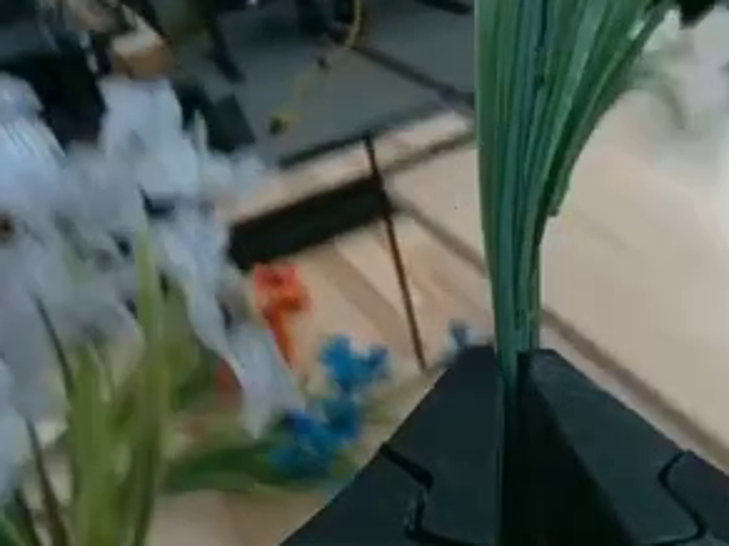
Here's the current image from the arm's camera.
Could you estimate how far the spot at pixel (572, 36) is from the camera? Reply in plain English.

The estimated depth of the spot at pixel (572, 36) from the camera is 11.7 centimeters.

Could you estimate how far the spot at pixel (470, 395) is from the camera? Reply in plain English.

The estimated depth of the spot at pixel (470, 395) from the camera is 8.9 centimeters.

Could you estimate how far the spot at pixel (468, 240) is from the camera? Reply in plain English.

The estimated depth of the spot at pixel (468, 240) from the camera is 40.0 centimeters.

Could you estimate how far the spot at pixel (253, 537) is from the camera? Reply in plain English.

The estimated depth of the spot at pixel (253, 537) from the camera is 46.2 centimeters.

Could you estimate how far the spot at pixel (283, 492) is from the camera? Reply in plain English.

The estimated depth of the spot at pixel (283, 492) from the camera is 48.3 centimeters.

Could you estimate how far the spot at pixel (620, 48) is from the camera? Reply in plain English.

The estimated depth of the spot at pixel (620, 48) from the camera is 12.0 centimeters.

